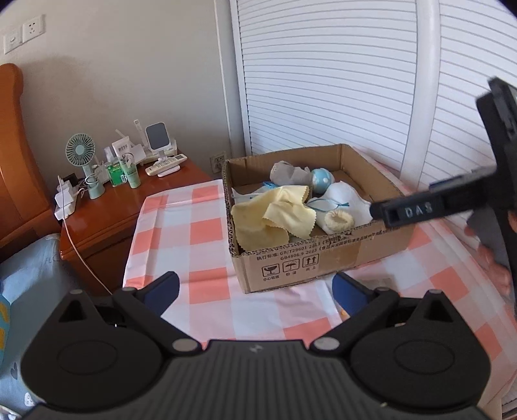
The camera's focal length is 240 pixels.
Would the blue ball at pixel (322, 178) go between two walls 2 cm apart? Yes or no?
No
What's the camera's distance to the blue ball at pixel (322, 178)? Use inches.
About 15.8 in
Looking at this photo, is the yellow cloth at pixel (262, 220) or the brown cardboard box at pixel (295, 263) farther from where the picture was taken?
The yellow cloth
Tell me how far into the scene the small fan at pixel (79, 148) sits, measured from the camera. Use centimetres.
About 56.8 cm
